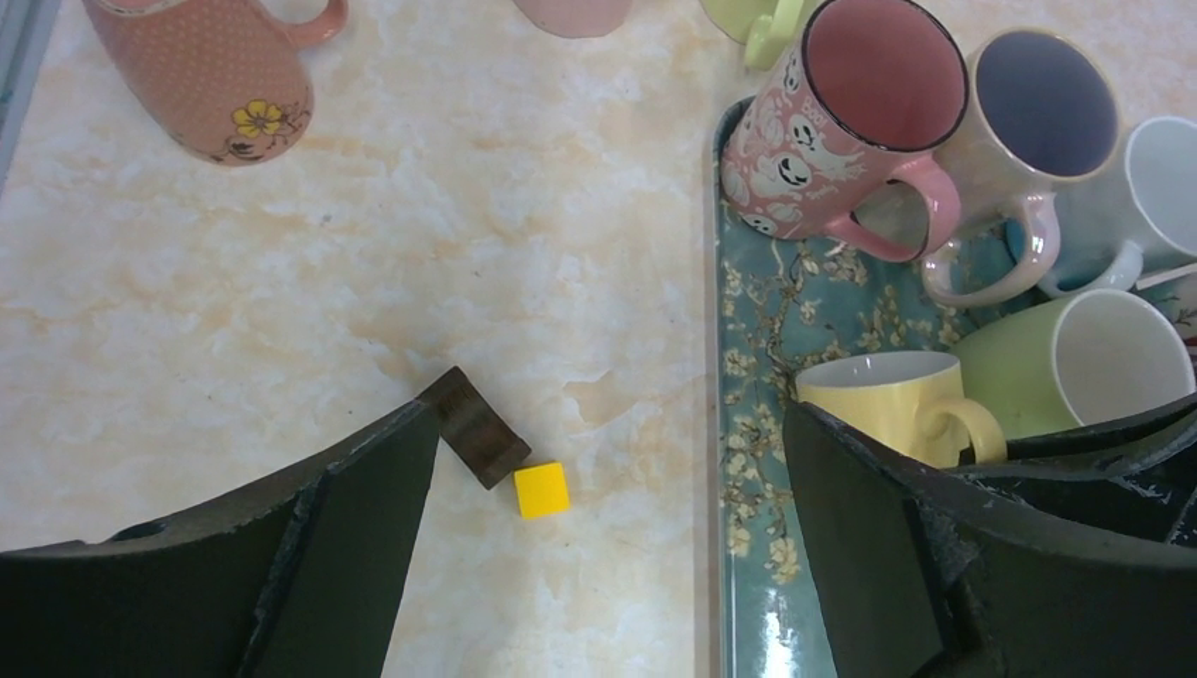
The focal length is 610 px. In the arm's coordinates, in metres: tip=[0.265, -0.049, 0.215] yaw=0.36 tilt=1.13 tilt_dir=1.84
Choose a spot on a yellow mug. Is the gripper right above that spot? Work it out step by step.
Yellow mug: pixel (891, 391)
Spot straight below the gripper: (544, 461)
Error right in the picture ≈ 0.153 m
Error up in the picture ≈ 0.029 m
Picture right, in the arm's axes = (cos(yaw), sin(yaw)) = (cos(0.36), sin(0.36)) = (0.936, 0.352)
Picture up, in the arm's axes = (-sin(yaw), cos(yaw)) = (-0.352, 0.936)
Move = error right × picture right + error up × picture up = 0.153 × (0.936, 0.352) + 0.029 × (-0.352, 0.936) = (0.133, 0.081) m
Goal = tip + move = (0.265, -0.049) + (0.133, 0.081) = (0.398, 0.032) m
Length of the move = √(0.133² + 0.081²) = 0.156 m
Lined up (within 0.02 m)? 0.156 ≥ 0.02, so no
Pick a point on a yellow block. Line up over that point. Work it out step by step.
Yellow block: pixel (542, 490)
Spot straight below the gripper: (544, 461)
Error right in the picture ≈ 0.000 m
Error up in the picture ≈ -0.015 m
Picture right, in the arm's axes = (cos(yaw), sin(yaw)) = (cos(0.36), sin(0.36)) = (0.936, 0.352)
Picture up, in the arm's axes = (-sin(yaw), cos(yaw)) = (-0.352, 0.936)
Move = error right × picture right + error up × picture up = 0.000 × (0.936, 0.352) + (-0.015) × (-0.352, 0.936) = (0.005, -0.014) m
Goal = tip + move = (0.265, -0.049) + (0.005, -0.014) = (0.270, -0.063) m
Length of the move = √(0.005² + (-0.014)²) = 0.015 m
Lined up before moving (within 0.02 m)? 0.015 < 0.02, so yes
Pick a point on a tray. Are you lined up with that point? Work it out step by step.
Tray: pixel (816, 304)
Spot straight below the gripper: (544, 461)
Error right in the picture ≈ 0.170 m
Error up in the picture ≈ 0.100 m
Picture right, in the arm's axes = (cos(yaw), sin(yaw)) = (cos(0.36), sin(0.36)) = (0.936, 0.352)
Picture up, in the arm's axes = (-sin(yaw), cos(yaw)) = (-0.352, 0.936)
Move = error right × picture right + error up × picture up = 0.170 × (0.936, 0.352) + 0.100 × (-0.352, 0.936) = (0.124, 0.153) m
Goal = tip + move = (0.265, -0.049) + (0.124, 0.153) = (0.389, 0.104) m
Length of the move = √(0.124² + 0.153²) = 0.197 m
Lined up (within 0.02 m)? 0.197 ≥ 0.02, so no
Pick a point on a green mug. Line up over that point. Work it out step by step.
Green mug: pixel (1079, 363)
Spot straight below the gripper: (544, 461)
Error right in the picture ≈ 0.300 m
Error up in the picture ≈ 0.055 m
Picture right, in the arm's axes = (cos(yaw), sin(yaw)) = (cos(0.36), sin(0.36)) = (0.936, 0.352)
Picture up, in the arm's axes = (-sin(yaw), cos(yaw)) = (-0.352, 0.936)
Move = error right × picture right + error up × picture up = 0.300 × (0.936, 0.352) + 0.055 × (-0.352, 0.936) = (0.261, 0.157) m
Goal = tip + move = (0.265, -0.049) + (0.261, 0.157) = (0.526, 0.108) m
Length of the move = √(0.261² + 0.157²) = 0.305 m
Lined up before moving (within 0.02 m)? 0.305 ≥ 0.02, so no
